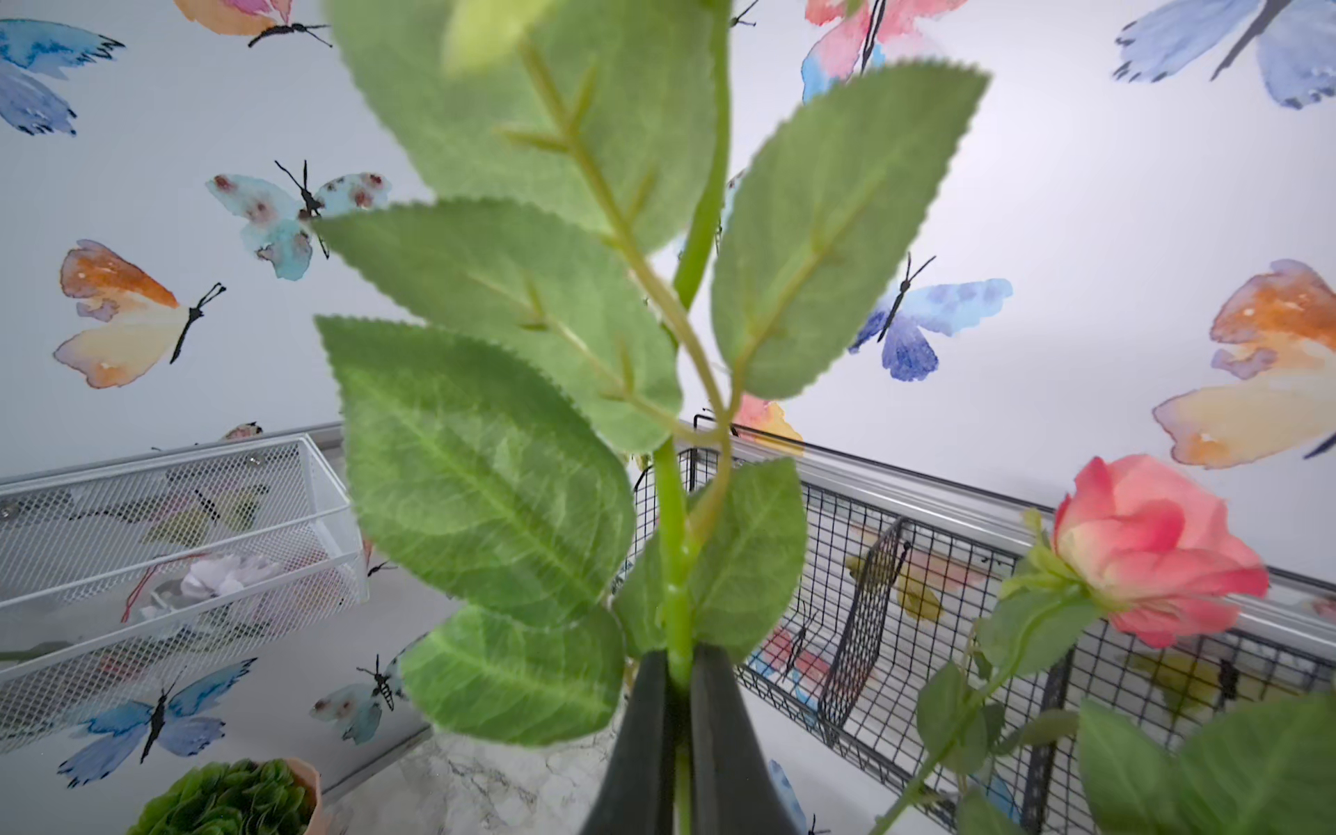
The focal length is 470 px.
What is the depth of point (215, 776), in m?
0.42
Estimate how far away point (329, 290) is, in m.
0.51
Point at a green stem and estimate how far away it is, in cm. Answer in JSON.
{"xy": [679, 630], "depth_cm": 8.1}
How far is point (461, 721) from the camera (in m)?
0.07
